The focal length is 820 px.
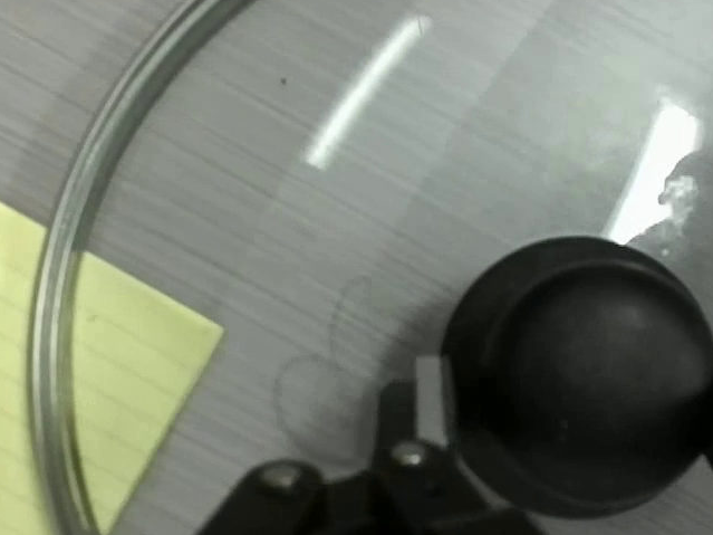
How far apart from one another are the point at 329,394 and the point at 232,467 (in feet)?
0.103

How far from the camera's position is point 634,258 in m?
0.165

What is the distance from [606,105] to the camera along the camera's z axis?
21.3 cm

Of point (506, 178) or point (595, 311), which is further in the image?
point (506, 178)

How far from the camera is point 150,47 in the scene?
0.225 metres

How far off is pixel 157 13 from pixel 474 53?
0.085 m

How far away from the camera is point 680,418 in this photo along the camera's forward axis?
0.488 feet

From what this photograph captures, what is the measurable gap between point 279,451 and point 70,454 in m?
0.052

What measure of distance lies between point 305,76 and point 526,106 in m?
0.059

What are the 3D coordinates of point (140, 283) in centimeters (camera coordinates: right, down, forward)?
(-5.5, 0.4, 21.8)

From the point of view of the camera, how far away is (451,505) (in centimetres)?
11.0

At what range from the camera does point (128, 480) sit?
8.36 inches

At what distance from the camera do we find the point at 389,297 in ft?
0.701

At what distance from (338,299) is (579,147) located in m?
0.075

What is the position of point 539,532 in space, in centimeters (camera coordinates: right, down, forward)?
(2.2, 3.2, 9.6)

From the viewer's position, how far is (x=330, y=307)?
21.5 cm

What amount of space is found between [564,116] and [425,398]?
0.102 metres

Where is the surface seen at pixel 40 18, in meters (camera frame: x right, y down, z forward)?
(-0.083, -0.066, 0.231)

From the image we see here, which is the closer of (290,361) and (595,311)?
(595,311)

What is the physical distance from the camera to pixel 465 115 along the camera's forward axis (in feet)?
0.710
